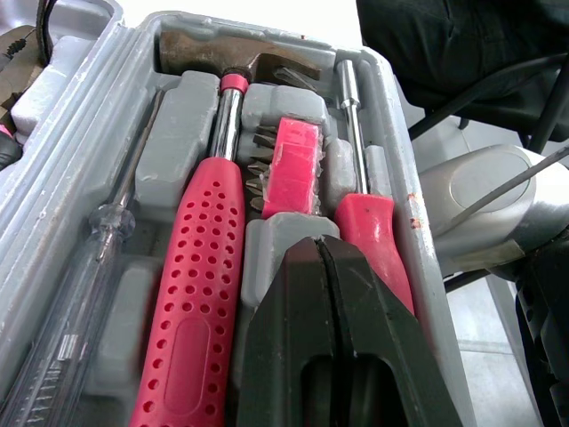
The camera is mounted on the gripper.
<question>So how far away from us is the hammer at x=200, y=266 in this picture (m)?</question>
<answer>0.098 meters or so.</answer>
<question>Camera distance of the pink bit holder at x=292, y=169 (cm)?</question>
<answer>The camera is 12.6 centimeters from the pink bit holder at x=292, y=169.</answer>
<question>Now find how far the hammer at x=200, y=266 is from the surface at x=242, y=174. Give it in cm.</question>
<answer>~4.2 centimeters</answer>
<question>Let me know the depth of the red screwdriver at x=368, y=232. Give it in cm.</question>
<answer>I'd estimate 11.4 centimeters.</answer>
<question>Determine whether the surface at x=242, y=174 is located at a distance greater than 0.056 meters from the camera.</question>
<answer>yes</answer>
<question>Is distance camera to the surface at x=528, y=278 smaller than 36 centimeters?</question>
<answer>yes</answer>
